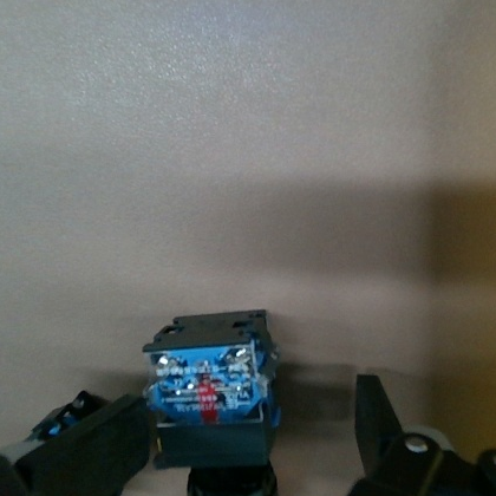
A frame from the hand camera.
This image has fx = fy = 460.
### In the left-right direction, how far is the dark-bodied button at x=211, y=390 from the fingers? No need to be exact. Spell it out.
Left by one centimetre.

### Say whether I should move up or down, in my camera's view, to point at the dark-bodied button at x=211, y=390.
Up.

